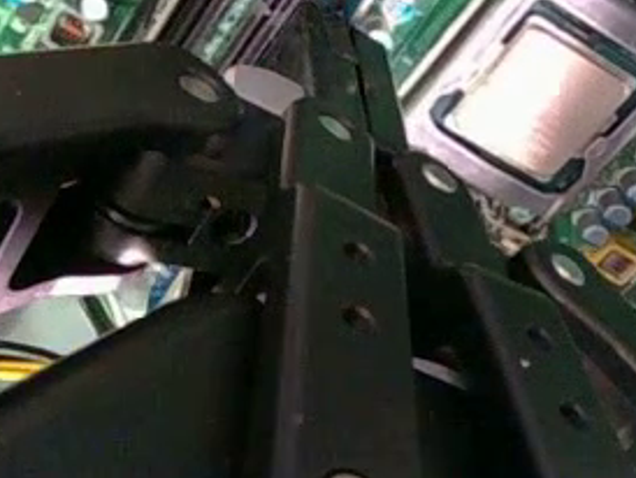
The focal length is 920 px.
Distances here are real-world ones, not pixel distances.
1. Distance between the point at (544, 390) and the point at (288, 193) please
0.034 m
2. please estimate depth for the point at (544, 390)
0.092 m
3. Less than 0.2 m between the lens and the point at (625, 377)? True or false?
true
